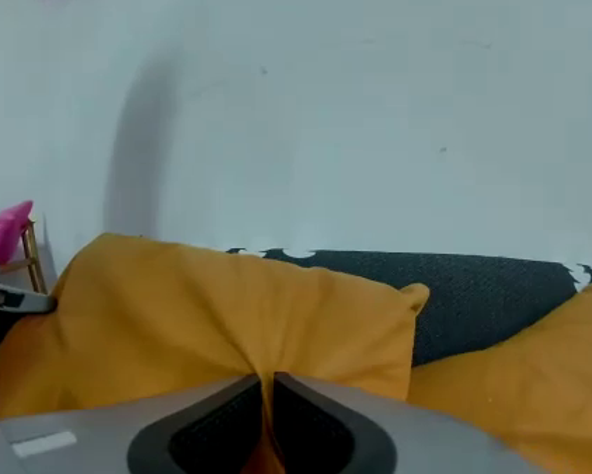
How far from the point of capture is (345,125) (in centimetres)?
27.0

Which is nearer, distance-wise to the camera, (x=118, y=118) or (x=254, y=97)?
(x=254, y=97)

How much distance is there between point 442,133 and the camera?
9.20 inches

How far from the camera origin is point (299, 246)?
303mm

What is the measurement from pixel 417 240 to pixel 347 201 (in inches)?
4.05

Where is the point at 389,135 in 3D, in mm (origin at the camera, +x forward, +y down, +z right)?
(255, -131, 118)

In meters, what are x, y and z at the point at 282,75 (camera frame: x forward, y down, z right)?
(0.285, -0.242, -0.015)

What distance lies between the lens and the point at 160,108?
358 mm

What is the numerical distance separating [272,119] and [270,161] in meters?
0.063

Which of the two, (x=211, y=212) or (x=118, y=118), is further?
(x=118, y=118)

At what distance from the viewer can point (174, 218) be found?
37.4 cm

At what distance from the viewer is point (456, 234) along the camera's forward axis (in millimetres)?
240

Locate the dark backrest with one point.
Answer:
[500, 286]

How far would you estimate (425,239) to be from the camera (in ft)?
0.828

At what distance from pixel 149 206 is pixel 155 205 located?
2.0cm

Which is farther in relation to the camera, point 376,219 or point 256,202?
point 256,202

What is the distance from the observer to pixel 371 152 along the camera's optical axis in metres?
0.264

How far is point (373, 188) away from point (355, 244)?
76 mm
